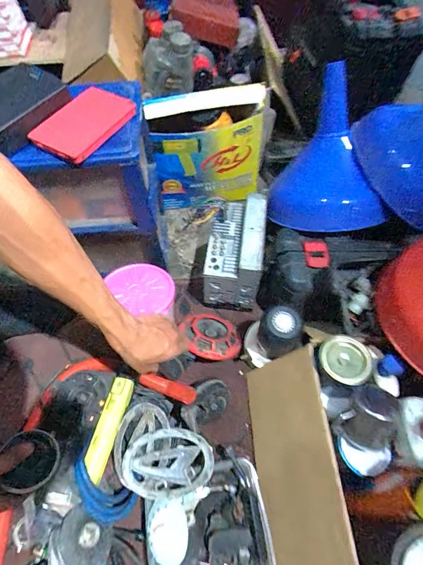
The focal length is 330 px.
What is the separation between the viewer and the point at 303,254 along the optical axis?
561mm

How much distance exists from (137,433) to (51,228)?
1.161 ft

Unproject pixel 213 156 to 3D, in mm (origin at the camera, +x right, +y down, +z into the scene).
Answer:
(3, -252, 661)

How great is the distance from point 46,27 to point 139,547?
45.50 inches

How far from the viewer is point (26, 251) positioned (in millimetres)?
301

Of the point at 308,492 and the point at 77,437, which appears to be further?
the point at 77,437

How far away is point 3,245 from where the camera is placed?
0.293 meters

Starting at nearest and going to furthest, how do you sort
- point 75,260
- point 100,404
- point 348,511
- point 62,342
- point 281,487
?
point 75,260
point 348,511
point 281,487
point 100,404
point 62,342

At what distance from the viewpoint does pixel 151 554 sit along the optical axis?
1.482ft

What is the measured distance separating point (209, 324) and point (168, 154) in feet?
1.096

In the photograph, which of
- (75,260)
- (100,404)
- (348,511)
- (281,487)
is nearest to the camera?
(75,260)

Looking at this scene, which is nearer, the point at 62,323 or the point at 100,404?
the point at 100,404

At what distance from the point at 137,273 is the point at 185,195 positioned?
255mm

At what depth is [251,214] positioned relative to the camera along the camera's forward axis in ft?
2.005

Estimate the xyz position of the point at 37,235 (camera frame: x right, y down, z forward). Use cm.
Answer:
(-15.5, -4.2, 29.7)

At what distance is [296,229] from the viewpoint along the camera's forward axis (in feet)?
1.935

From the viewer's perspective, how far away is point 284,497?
0.481 metres

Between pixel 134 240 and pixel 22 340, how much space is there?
0.287 m

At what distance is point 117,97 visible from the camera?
0.488m

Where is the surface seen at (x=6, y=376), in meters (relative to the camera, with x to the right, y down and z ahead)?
(-0.373, 0.170, 0.605)

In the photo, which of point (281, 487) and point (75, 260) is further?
point (281, 487)

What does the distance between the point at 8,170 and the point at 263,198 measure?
0.451 m

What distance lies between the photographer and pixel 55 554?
0.439 metres
